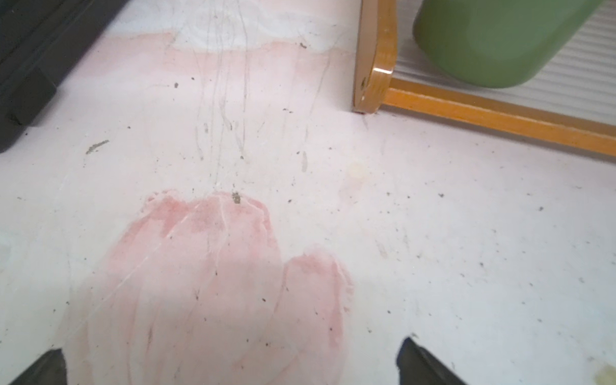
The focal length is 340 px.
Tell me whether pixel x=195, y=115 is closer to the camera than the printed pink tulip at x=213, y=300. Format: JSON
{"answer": false}
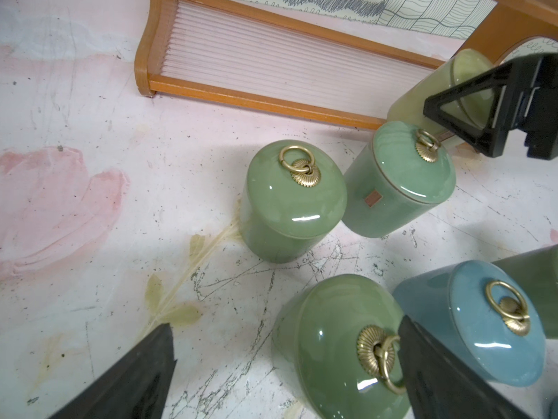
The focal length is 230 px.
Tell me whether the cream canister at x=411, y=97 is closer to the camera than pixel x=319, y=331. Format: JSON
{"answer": false}
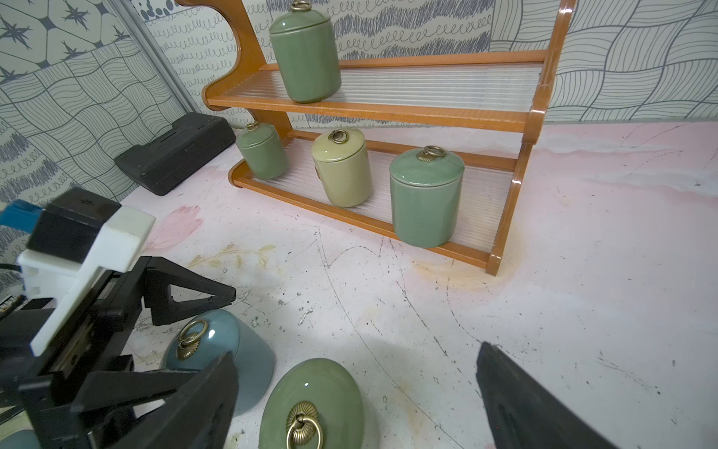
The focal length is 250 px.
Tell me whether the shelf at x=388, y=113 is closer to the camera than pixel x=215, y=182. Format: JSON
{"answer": true}
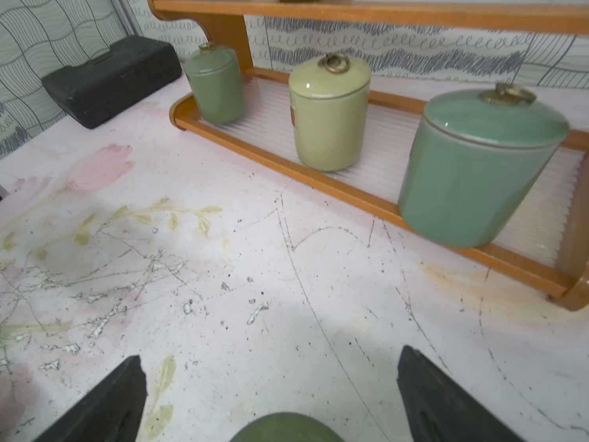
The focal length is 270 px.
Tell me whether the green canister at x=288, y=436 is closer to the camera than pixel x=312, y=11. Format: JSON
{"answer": true}
